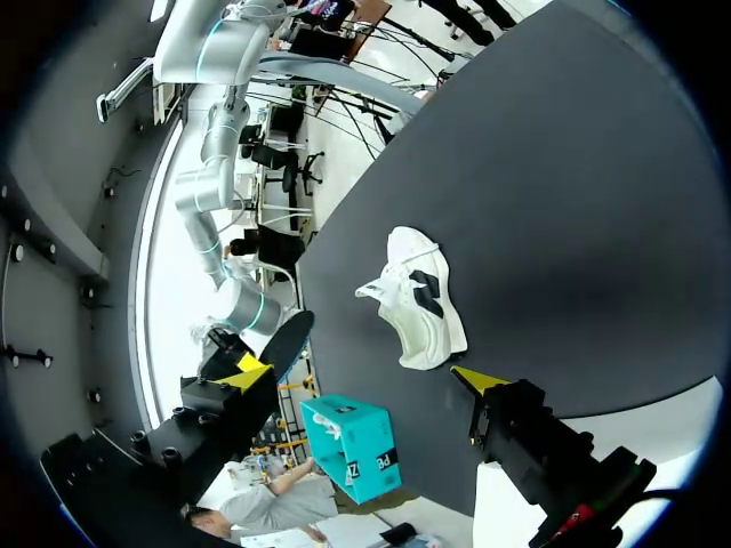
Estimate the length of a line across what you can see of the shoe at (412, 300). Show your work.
Actual size: about 14.3 cm
Endpoints: (384, 319), (448, 277)
Size in the image = sqrt((448 - 384)^2 + (319 - 277)^2) = 77 px
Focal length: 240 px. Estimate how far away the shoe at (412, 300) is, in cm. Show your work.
Distance = focal length * actual size / size in the image = 240 * 14.3 / 77 = 44.6 cm
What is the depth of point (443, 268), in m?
0.435
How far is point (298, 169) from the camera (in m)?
3.074
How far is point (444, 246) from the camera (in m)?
0.445
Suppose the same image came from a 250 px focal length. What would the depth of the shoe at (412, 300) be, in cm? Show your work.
Distance = focal length * actual size / size in the image = 250 * 14.3 / 77 = 46.4 cm
